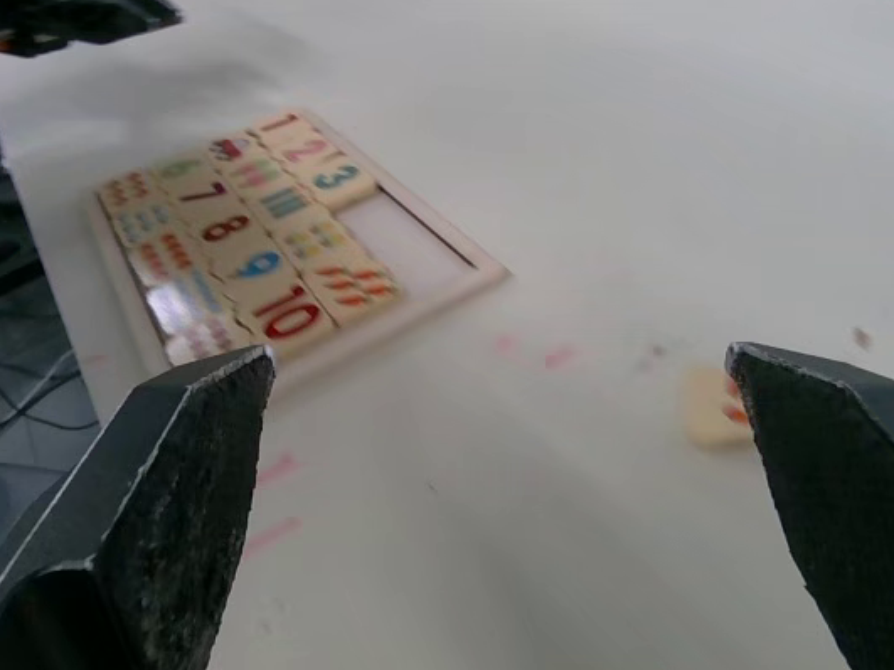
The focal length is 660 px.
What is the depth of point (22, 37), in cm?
36.1
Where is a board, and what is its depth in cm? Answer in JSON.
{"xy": [271, 236], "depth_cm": 27.9}
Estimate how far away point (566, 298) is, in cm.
22.8
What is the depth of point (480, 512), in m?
0.173
